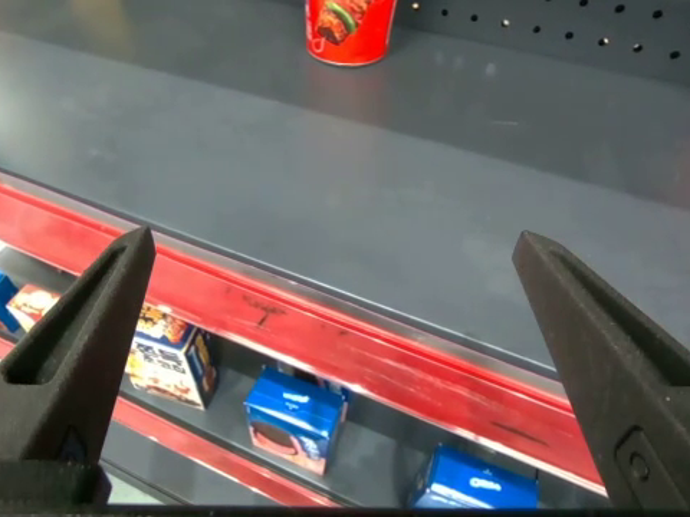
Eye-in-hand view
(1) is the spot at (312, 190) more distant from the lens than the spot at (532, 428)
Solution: yes
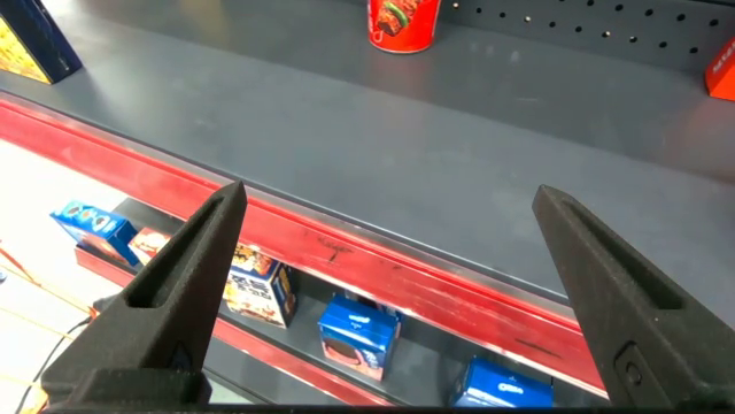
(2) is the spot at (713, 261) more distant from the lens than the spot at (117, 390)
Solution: yes
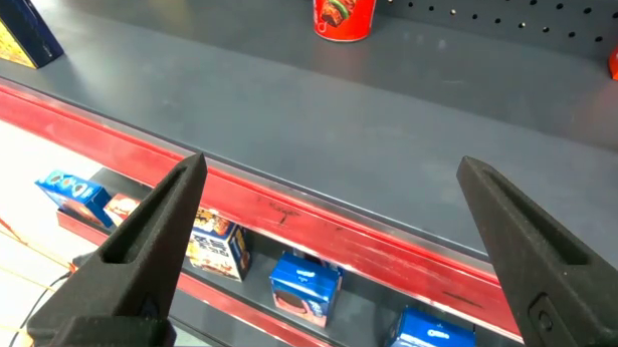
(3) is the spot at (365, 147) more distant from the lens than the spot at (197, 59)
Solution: no
